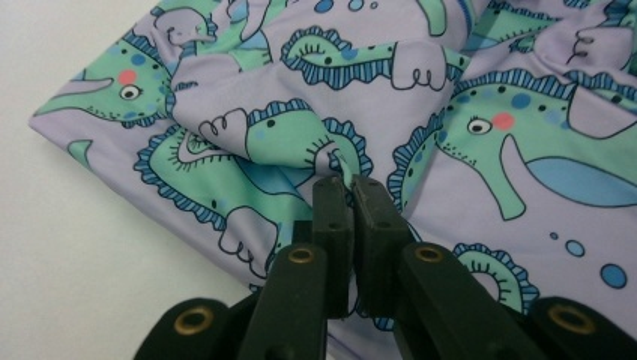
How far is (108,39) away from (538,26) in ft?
0.73

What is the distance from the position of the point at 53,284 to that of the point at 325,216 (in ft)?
0.39

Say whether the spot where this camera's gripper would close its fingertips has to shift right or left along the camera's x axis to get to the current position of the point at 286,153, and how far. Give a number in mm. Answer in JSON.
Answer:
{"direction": "left", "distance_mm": 19}

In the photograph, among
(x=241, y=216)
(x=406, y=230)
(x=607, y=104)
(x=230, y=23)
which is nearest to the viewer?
(x=406, y=230)

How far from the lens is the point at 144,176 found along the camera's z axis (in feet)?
0.41

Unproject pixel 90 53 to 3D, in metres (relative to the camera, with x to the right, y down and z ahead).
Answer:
(-0.123, -0.069, 0.175)

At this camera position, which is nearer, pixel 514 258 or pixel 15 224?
pixel 514 258

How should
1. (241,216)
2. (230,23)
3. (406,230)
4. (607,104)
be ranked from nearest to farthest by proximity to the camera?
(406,230), (241,216), (607,104), (230,23)

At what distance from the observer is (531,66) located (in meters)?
0.13

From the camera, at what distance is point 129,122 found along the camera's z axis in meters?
0.14

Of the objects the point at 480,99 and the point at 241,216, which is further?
the point at 480,99

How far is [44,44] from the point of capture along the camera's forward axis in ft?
0.59

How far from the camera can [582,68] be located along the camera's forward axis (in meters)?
0.13

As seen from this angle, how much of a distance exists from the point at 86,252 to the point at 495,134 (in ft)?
0.57

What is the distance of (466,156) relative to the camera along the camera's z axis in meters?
0.13

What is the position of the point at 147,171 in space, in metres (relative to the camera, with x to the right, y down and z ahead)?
(-0.066, -0.003, 0.126)

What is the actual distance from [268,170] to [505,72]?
10.9cm

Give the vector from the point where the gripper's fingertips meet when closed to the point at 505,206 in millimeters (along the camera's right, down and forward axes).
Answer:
(62, 2, 10)

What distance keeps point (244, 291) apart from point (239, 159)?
4.6 cm

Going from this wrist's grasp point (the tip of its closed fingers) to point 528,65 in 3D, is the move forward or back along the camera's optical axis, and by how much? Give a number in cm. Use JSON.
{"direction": "forward", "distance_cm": 2.1}

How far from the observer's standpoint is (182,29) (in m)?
0.17

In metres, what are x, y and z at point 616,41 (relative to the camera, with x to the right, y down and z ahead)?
(0.115, -0.054, 0.125)

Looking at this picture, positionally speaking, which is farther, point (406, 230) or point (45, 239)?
point (45, 239)

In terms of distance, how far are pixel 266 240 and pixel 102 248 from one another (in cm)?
8.1

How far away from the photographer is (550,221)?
12.0cm

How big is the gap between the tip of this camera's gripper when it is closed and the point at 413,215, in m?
0.02

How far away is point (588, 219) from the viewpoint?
118 mm
